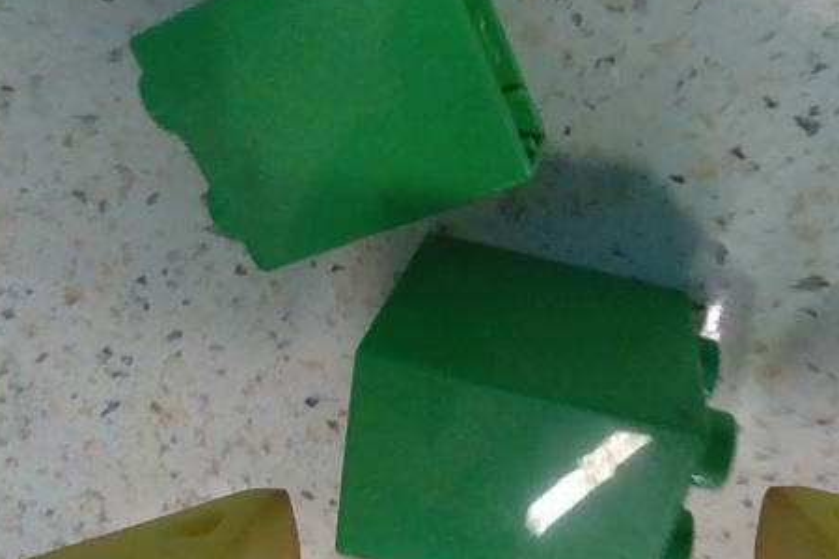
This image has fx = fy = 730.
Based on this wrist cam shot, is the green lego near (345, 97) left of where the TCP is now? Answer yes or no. Yes
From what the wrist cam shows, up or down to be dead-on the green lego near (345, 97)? up
